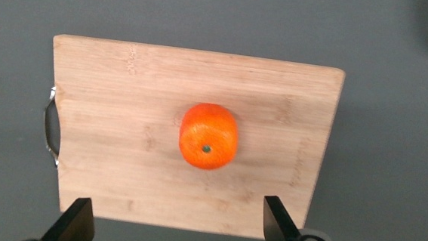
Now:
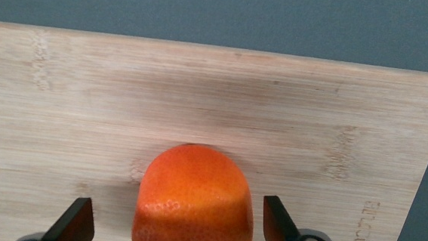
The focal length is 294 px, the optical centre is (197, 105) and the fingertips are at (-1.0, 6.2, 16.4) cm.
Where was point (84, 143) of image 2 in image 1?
[150, 103]
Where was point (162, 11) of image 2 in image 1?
[193, 35]
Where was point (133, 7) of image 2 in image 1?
[178, 33]
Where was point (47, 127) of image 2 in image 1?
[132, 94]
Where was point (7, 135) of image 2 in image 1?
[109, 98]
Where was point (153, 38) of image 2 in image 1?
[189, 49]
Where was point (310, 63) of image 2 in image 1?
[267, 61]
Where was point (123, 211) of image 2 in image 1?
[168, 142]
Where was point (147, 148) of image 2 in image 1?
[183, 106]
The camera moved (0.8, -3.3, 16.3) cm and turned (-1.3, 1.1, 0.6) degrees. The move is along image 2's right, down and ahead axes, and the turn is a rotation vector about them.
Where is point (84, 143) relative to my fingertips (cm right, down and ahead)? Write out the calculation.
Same point in image 1: (150, 103)
Lens distortion: small
Without the rotation = (150, 103) rotated by (1.3, -1.1, -0.6) degrees = (144, 97)
Shift in x = 144 - 84 = 60 px
Pixels from centre = 144 - 197 = -53 px
Depth = (focal length × move right - pixels from centre × move ahead) / shift = (294 × 0.8 - (-53) × 16.3) / 60 = (235.2 - (-863.9)) / 60 = 1099.1 / 60 = 18.3 cm
Right of the camera = (x - centre x) × depth / focal length = (84 - 197) × 18.3 / 294 = -7.0 cm
Down from the camera = (y - centre y) × depth / focal length = (143 - 105) × 18.3 / 294 = 2.4 cm
Offset = (right, down, depth) - fingertips = (-7.0, 2.4, 18.3) - (-1.0, 6.2, 16.4) = (-6.0, -3.8, 1.9) cm
Between the fingers? no
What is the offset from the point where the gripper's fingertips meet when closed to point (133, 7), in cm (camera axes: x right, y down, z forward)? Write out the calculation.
Same point in image 1: (178, 33)
Lens distortion: small
Without the rotation = (178, 33) rotated by (1.3, -1.1, -0.6) degrees = (171, 26)
Shift in x = 171 - 133 = 38 px
Pixels from centre = 171 - 197 = -26 px
Depth = (focal length × move right - pixels from centre × move ahead) / shift = (294 × 0.8 - (-26) × 16.3) / 38 = (235.2 - (-423.8)) / 38 = 659 / 38 = 17.3 cm
Right of the camera = (x - centre x) × depth / focal length = (133 - 197) × 17.3 / 294 = -3.8 cm
Down from the camera = (y - centre y) × depth / focal length = (7 - 105) × 17.3 / 294 = -5.8 cm
Offset = (right, down, depth) - fingertips = (-3.8, -5.8, 17.3) - (-1.0, 6.2, 16.4) = (-2.8, -12.0, 0.9) cm
Between the fingers? no
